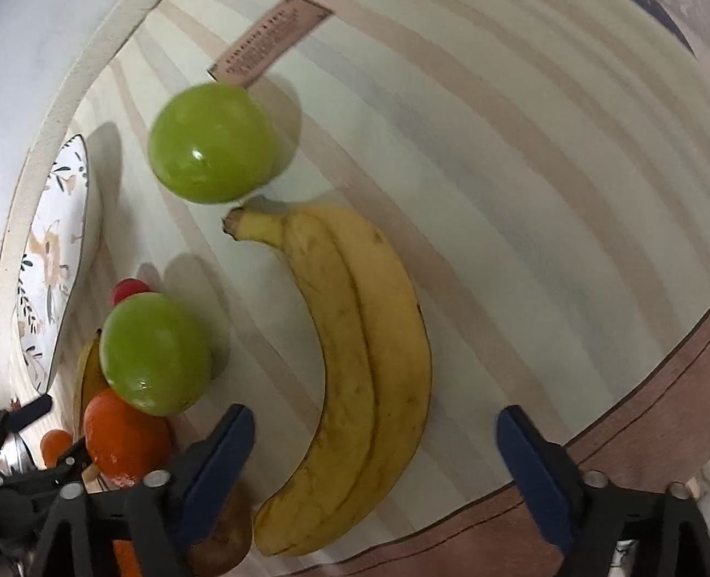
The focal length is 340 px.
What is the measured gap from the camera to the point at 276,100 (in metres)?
0.15

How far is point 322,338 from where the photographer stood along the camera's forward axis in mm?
110

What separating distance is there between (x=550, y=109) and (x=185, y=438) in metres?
0.25

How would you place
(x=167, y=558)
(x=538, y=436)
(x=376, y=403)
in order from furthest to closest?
(x=376, y=403)
(x=538, y=436)
(x=167, y=558)

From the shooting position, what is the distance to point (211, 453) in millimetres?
78

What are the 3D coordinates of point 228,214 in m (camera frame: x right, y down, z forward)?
(-0.057, -0.034, 0.141)

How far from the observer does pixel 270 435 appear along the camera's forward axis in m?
0.15

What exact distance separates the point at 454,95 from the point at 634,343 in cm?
12.2

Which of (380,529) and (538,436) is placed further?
(380,529)

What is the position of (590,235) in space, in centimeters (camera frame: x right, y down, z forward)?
(8.7, -2.2, 10.2)

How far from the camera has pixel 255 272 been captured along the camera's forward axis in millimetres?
149

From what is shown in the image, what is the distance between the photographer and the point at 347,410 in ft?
0.34

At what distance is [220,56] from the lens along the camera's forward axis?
0.17 metres

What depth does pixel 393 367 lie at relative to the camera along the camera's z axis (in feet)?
0.34

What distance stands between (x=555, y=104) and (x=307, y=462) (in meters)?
0.17

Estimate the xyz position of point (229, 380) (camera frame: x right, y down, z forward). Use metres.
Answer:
(-0.063, 0.044, 0.154)

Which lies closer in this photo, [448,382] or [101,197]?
[448,382]

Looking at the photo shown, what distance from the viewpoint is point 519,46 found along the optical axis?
0.11 metres

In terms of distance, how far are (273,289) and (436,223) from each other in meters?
0.07

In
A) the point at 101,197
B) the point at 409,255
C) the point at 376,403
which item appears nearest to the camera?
the point at 376,403

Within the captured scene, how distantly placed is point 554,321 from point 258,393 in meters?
0.13

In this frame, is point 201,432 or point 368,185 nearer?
point 368,185

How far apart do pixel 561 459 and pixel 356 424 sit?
6.4 centimetres
